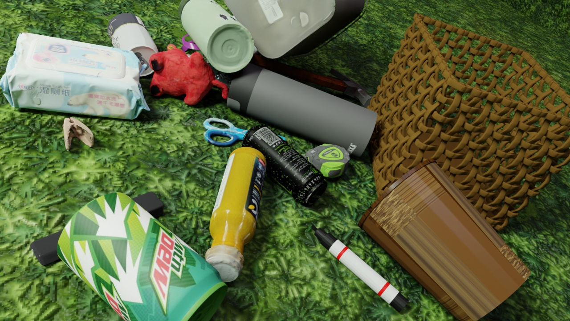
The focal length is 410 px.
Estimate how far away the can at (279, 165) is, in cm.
58.5
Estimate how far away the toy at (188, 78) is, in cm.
67.8
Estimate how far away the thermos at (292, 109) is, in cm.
68.3
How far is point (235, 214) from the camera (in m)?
0.47
